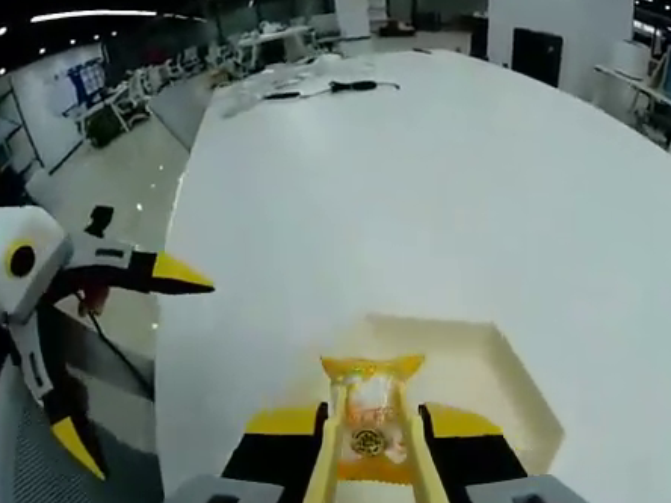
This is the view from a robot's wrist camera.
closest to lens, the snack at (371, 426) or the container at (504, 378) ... snack
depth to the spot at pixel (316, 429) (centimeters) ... 8.3
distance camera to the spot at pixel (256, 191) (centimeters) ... 51.6
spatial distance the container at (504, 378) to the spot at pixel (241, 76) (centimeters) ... 555.7
